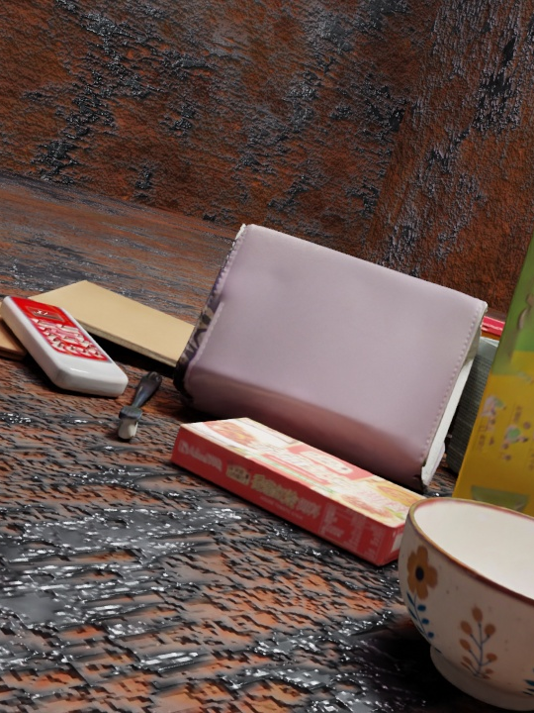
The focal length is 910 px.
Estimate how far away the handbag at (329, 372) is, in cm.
67.6
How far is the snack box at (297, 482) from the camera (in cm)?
54.6
